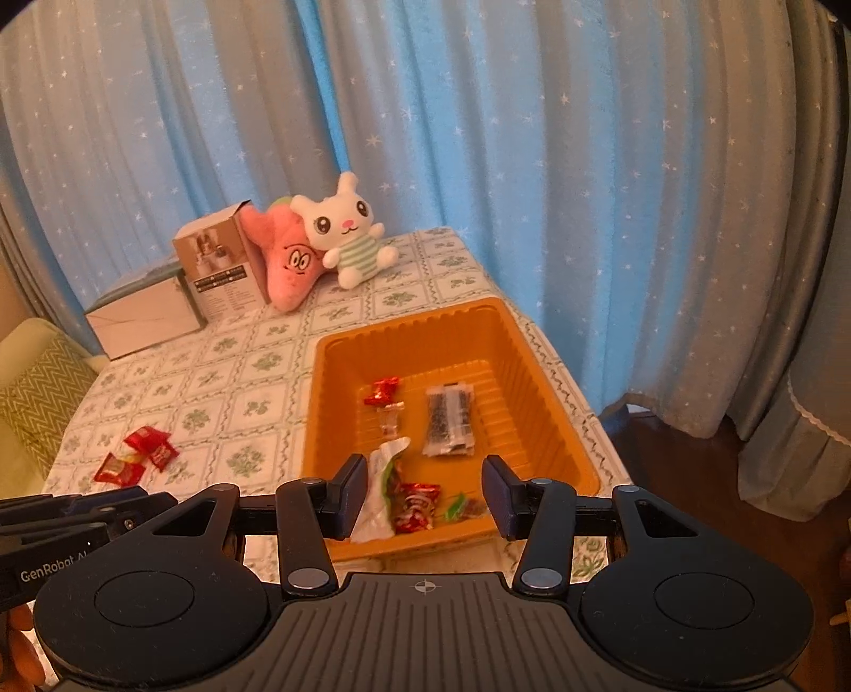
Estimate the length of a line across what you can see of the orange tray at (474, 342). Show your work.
True span: about 21.5 cm
Edge pixels: (304, 460), (556, 398)
Span in pixels = sqrt((556 - 304)^2 + (460 - 398)^2) = 260 px
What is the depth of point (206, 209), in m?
0.918
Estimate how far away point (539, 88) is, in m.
0.650
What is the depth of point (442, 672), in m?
0.039
